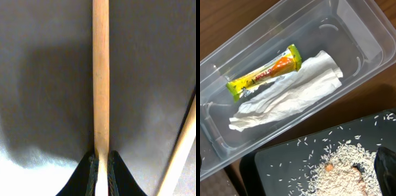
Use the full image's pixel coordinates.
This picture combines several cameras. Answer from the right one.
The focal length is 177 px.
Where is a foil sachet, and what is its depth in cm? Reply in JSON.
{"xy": [265, 73], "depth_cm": 29.2}
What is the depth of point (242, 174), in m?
0.321
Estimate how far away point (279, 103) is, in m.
0.288
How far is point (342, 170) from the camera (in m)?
0.284
